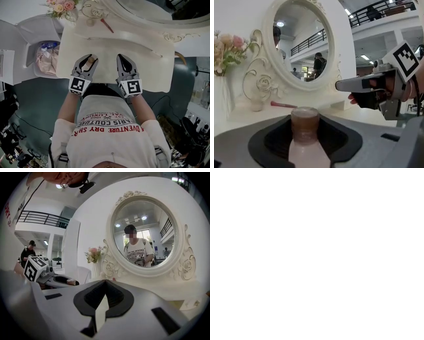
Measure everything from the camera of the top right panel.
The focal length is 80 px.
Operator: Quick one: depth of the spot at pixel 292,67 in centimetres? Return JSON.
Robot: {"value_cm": 36.5}
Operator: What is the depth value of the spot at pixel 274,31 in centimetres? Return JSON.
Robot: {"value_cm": 27.2}
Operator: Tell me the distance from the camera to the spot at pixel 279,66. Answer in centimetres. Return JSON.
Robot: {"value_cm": 29.6}
